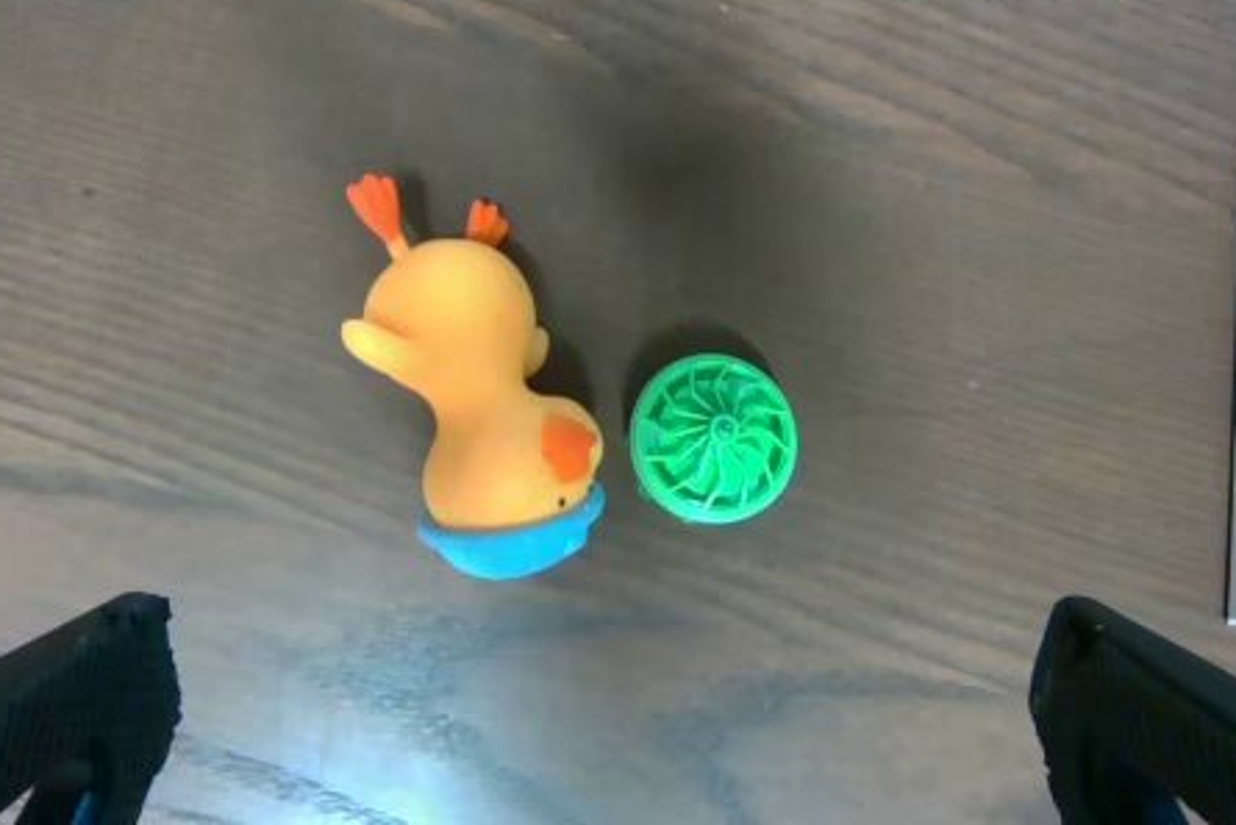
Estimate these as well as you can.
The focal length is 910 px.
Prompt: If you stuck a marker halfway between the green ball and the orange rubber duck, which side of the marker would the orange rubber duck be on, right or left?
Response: left

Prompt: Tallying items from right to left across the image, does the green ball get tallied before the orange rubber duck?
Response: yes

